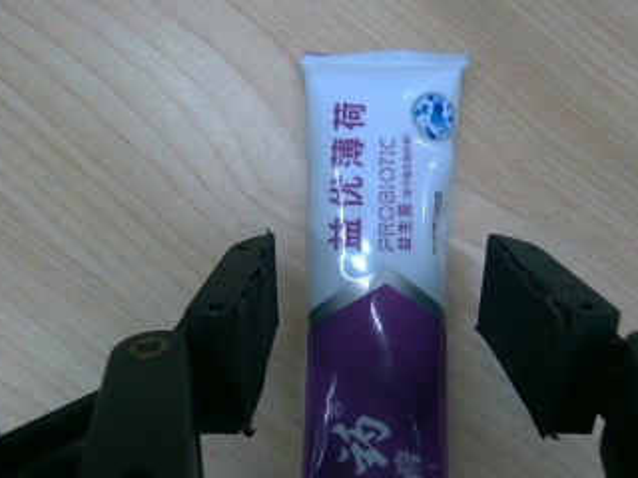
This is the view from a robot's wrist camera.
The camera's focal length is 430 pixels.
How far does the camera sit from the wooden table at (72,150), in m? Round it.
0.13
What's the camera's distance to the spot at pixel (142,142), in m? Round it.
0.13
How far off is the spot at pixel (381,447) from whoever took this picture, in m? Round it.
0.10
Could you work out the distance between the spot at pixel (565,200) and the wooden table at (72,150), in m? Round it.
0.14
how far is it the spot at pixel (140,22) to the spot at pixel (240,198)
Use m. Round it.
0.06
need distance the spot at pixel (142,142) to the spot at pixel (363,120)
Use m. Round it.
0.06
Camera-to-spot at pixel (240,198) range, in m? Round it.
0.12
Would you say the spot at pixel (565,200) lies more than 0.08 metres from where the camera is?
yes
